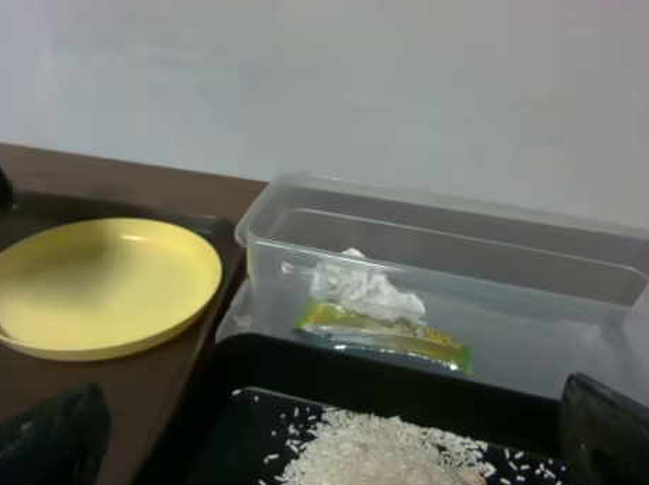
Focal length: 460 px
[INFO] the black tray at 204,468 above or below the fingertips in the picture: below
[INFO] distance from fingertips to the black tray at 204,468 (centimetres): 19.7
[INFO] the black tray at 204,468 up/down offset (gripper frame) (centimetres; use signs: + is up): -14.8
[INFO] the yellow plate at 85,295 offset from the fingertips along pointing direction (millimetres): 246
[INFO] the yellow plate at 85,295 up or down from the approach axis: down
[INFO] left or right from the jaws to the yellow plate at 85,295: left
